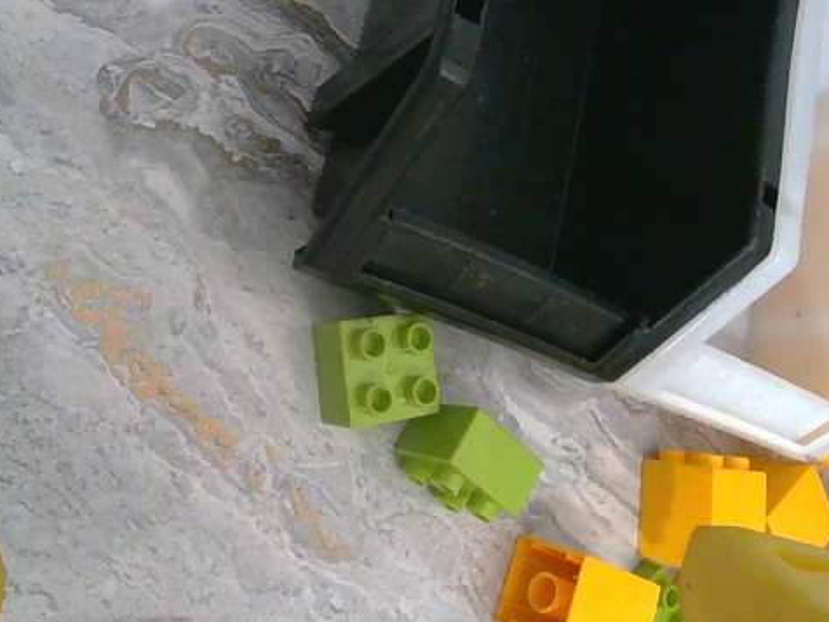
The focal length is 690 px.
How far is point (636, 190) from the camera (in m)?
0.228
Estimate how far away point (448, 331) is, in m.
0.238
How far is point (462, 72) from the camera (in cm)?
14.9
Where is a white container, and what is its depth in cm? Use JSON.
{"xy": [803, 345], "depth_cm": 28.2}
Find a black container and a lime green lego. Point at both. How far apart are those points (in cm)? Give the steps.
Black container: pixel (556, 115), depth ≈ 26.3 cm
Lime green lego: pixel (375, 363), depth ≈ 20.3 cm
Offset across the image ≈ 11.7 cm
Depth offset = 26.3 - 20.3 = 6.0 cm
Straight-line distance = √(offset across the image² + depth offset²) = √(11.7² + 6.0²) = 13.1 cm
